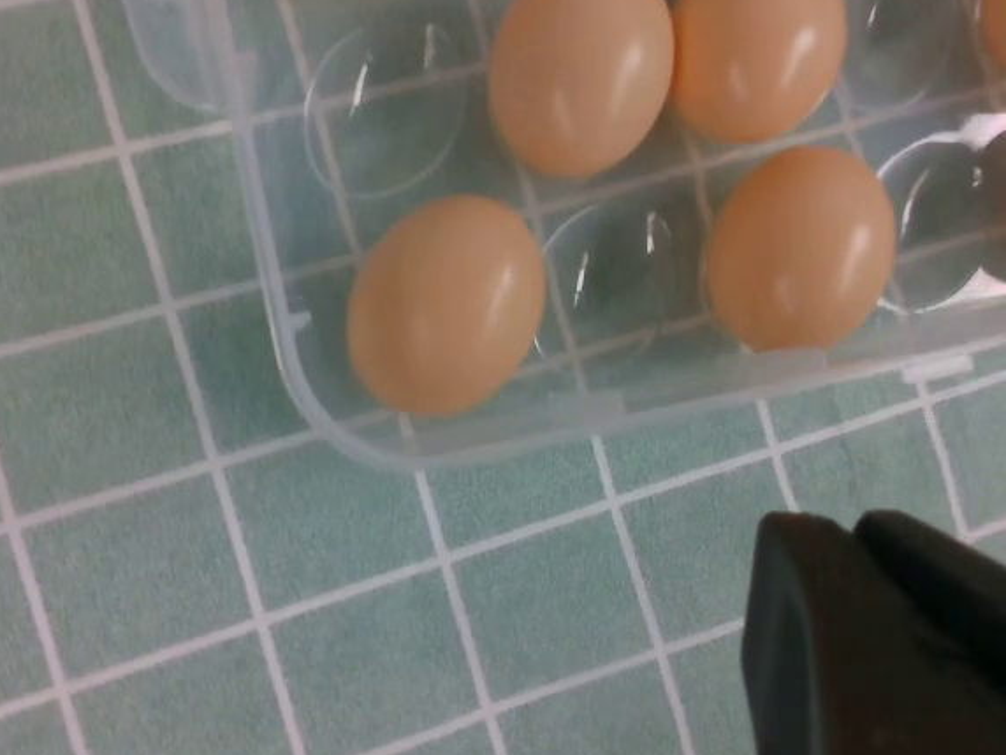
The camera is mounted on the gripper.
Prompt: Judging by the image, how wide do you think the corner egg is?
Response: About 45 mm

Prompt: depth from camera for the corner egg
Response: About 238 mm

